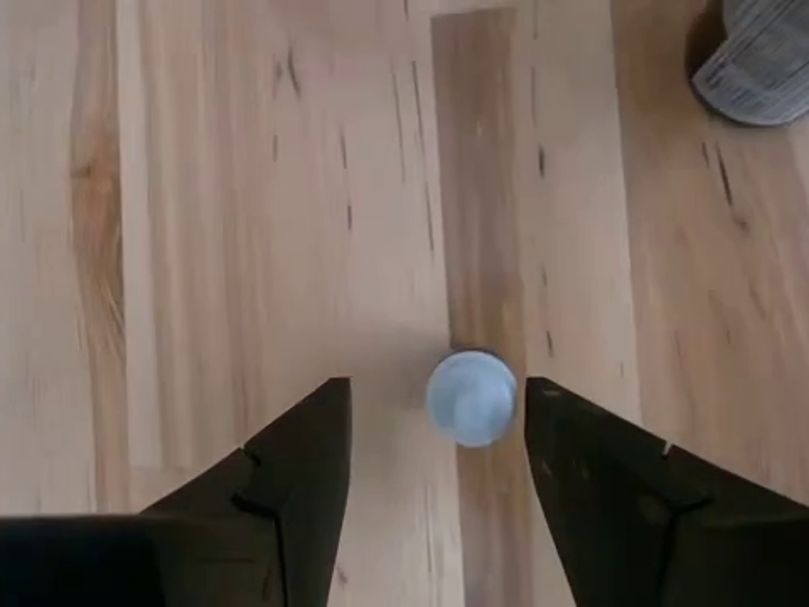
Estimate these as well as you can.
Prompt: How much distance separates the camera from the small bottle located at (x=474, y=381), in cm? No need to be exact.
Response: ~11 centimeters.

